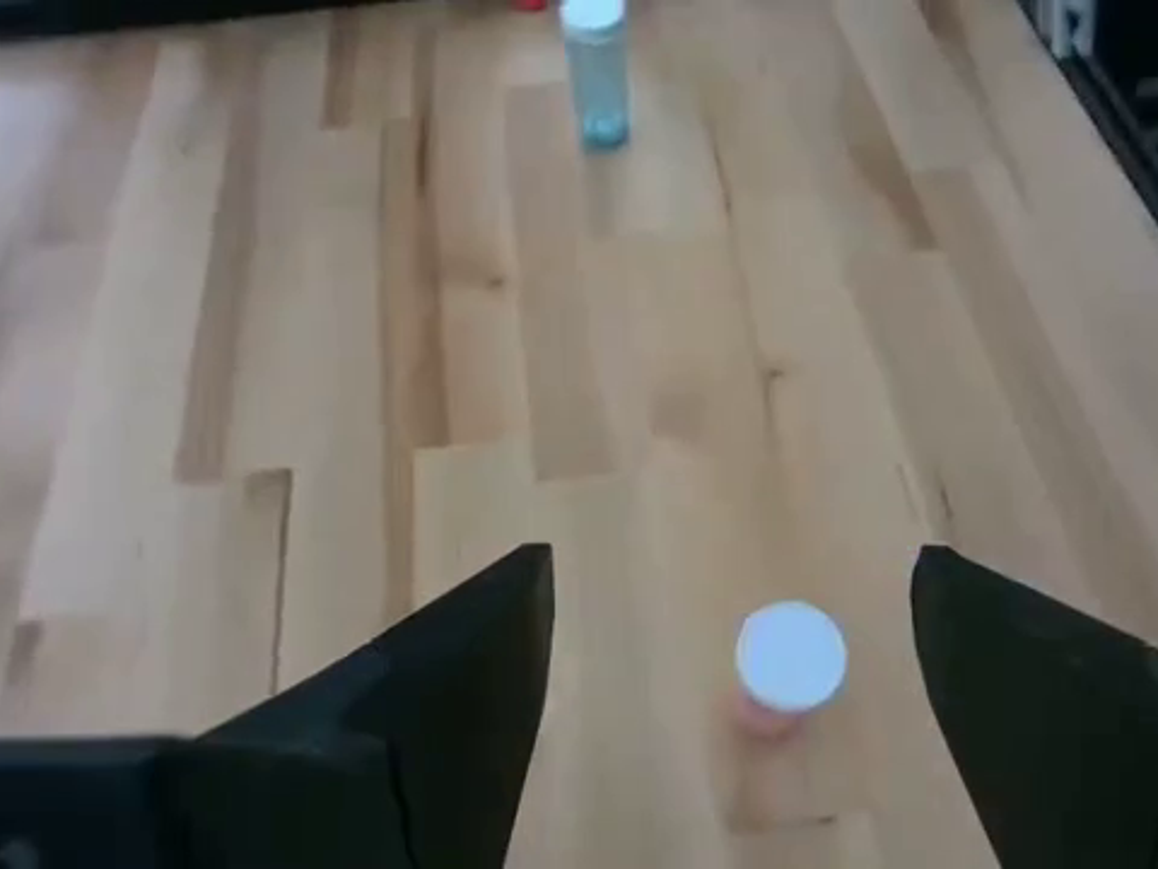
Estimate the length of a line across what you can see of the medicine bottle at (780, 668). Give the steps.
Physical span ≈ 2.6 cm
Opposite edges: (737, 668), (845, 668)
Apparent span = 845 − 737 = 108 px
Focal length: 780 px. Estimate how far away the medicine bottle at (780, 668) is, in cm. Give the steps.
Distance from the camera = focal length × physical span ÷ apparent span = 780 × 2.6 ÷ 108 = 18.8 cm
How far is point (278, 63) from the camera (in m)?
0.389
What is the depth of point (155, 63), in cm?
39.0
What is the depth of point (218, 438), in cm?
28.7
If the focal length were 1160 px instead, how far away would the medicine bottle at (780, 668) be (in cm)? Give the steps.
Distance from the camera = focal length × physical span ÷ apparent span = 1160 × 2.6 ÷ 108 = 27.9 cm
